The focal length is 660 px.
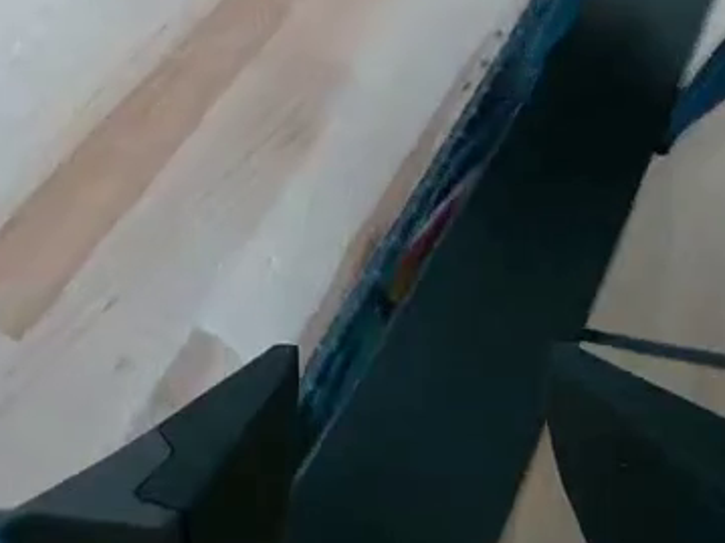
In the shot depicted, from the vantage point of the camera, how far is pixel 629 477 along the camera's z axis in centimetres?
7.8

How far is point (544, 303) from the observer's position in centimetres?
19.0

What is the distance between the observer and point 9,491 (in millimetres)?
191

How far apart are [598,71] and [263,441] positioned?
202 mm

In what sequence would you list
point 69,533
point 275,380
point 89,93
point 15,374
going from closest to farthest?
point 69,533 → point 275,380 → point 15,374 → point 89,93

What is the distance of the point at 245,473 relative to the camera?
2.87 inches

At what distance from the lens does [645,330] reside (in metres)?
0.293

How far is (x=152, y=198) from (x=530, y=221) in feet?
0.454

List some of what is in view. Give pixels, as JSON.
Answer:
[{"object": "cables", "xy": [419, 241]}]

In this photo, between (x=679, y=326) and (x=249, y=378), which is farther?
(x=679, y=326)

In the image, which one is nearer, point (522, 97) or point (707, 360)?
point (522, 97)

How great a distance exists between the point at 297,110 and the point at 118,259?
0.103m

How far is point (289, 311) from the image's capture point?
9.58 inches

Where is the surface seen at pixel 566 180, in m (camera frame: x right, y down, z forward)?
(0.066, -0.029, 0.211)

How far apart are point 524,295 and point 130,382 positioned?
12.9 centimetres

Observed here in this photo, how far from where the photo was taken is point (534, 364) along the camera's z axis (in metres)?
0.181

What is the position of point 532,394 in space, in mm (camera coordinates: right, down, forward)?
(46, 33, 177)

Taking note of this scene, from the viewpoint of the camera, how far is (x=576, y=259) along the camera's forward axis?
0.200m
